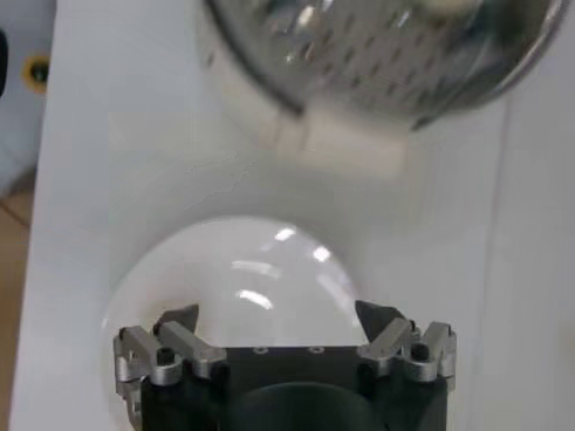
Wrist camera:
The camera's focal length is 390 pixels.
Find the bare plate and give the pixel.
(237,264)
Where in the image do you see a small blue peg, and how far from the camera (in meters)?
Not in this picture.
what's the real distance the point at (221,150) to the point at (4,384)
A rough figure will do.
Around 1.10 m.
